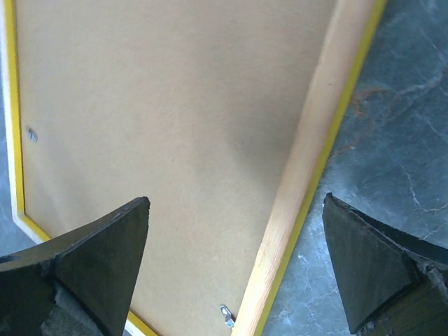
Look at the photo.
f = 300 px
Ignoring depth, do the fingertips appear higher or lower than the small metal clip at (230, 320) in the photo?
higher
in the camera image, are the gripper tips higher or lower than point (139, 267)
higher
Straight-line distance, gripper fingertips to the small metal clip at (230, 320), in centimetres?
11.8 cm
